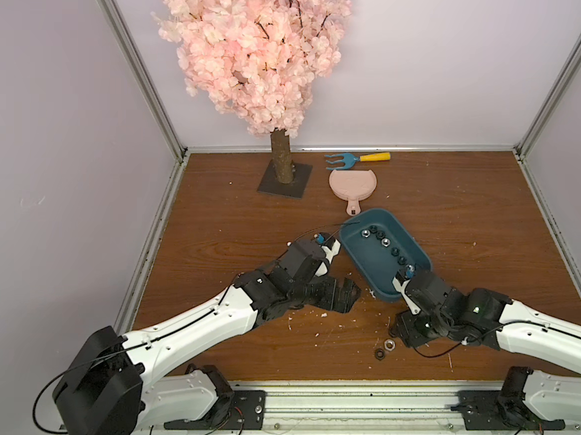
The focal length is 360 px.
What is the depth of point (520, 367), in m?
0.68
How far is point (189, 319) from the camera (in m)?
0.50
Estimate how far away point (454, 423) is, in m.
0.73
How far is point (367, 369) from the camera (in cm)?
80.3
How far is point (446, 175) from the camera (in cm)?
115.0
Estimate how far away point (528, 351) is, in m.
0.52
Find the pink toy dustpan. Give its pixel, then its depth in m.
(352, 186), 1.133 m
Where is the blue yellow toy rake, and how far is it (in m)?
(346, 161), 1.192 m
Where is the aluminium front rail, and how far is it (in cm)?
(290, 409), 76.5 cm
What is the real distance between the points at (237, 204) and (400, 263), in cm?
51.6
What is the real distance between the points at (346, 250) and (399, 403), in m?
0.35
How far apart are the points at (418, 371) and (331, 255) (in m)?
0.34
